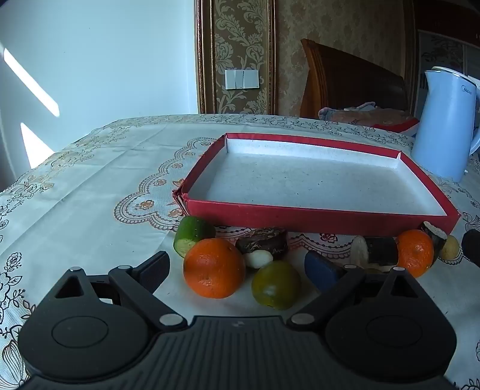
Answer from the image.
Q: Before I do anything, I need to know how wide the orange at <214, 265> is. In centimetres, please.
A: 4.2 cm, roughly.
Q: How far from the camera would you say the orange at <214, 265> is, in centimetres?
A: It's 13.7 cm away.
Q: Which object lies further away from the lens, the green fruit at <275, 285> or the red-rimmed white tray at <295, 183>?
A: That would be the red-rimmed white tray.
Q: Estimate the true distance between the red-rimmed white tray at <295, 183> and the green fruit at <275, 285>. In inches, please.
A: About 7.0 in, straight-line.
